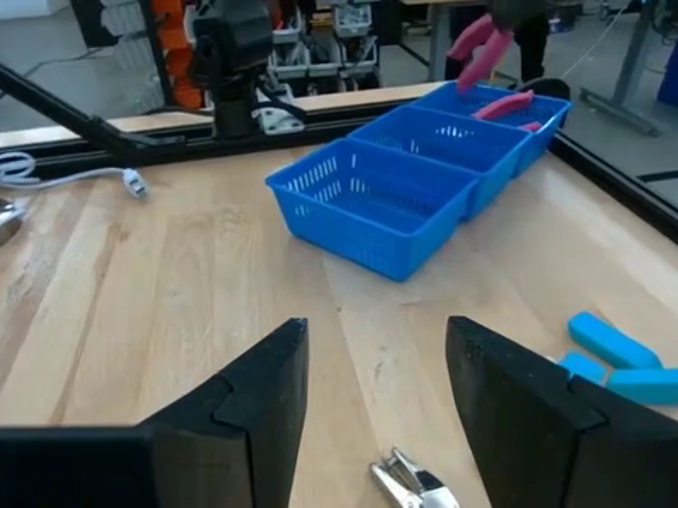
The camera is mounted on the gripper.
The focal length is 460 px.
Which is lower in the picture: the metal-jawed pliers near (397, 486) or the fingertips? the metal-jawed pliers near (397, 486)
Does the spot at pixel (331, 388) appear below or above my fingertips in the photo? below
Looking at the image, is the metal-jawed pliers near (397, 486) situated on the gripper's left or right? right
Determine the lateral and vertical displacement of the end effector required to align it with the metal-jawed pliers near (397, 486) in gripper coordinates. right: 2.3 cm and down: 13.8 cm
